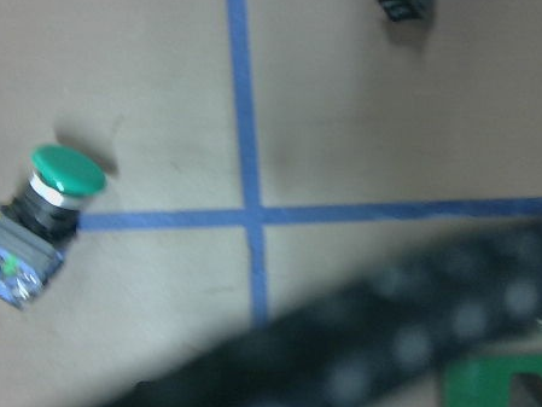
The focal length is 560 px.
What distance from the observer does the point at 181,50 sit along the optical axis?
29.2cm

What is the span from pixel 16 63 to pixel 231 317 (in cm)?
17.9

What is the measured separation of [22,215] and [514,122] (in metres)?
0.261

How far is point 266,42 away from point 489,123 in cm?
12.6

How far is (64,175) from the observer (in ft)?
0.911

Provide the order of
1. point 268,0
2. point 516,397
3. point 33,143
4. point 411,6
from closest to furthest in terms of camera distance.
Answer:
point 516,397, point 411,6, point 268,0, point 33,143

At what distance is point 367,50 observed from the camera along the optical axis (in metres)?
0.288

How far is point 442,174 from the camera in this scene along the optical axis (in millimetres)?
300

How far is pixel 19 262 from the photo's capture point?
28.9 centimetres

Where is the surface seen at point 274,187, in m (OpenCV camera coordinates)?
(0.002, -0.009, 0.305)

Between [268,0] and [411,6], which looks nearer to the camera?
[411,6]

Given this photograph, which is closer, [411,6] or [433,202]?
[411,6]

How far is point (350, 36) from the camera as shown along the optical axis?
28.7 cm

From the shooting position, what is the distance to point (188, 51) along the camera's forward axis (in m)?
0.292

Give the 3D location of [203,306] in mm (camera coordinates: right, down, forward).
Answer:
(-38, 58, 320)

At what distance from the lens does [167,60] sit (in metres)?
0.294

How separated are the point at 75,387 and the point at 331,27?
250mm

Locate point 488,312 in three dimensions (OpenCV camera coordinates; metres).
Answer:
(0.098, 0.049, 0.250)

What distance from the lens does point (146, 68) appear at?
29.5cm

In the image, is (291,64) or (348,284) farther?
(348,284)

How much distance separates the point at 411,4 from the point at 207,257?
0.557ft

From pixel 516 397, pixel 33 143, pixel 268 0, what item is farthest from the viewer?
pixel 33 143

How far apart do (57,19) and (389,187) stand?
0.196 metres
